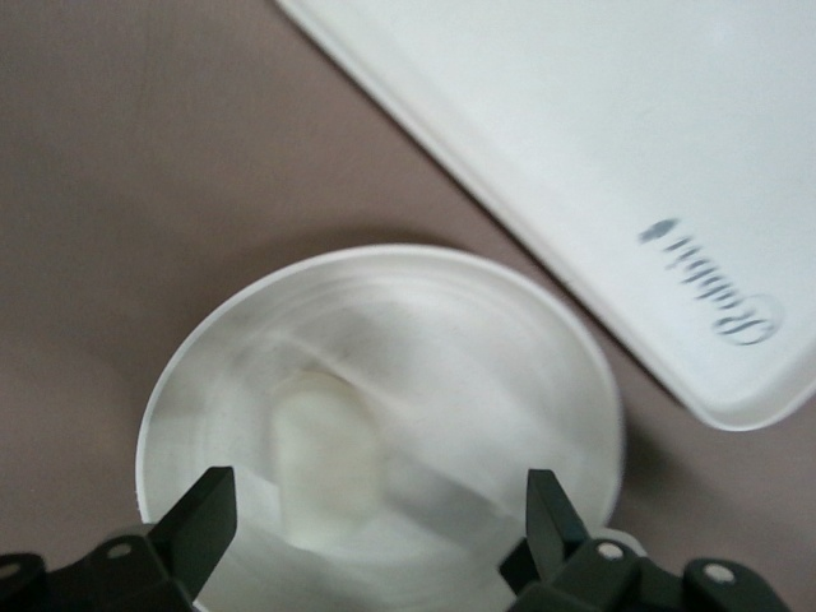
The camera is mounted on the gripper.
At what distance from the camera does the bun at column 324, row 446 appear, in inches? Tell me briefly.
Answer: The estimated depth of the bun at column 324, row 446 from the camera is 7.9 inches.
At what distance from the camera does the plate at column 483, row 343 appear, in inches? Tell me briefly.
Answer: The estimated depth of the plate at column 483, row 343 from the camera is 8.0 inches.
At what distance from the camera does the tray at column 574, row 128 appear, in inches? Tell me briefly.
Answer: The estimated depth of the tray at column 574, row 128 from the camera is 7.3 inches.
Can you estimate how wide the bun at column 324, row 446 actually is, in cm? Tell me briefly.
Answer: Edge to edge, the bun at column 324, row 446 spans 4.6 centimetres.
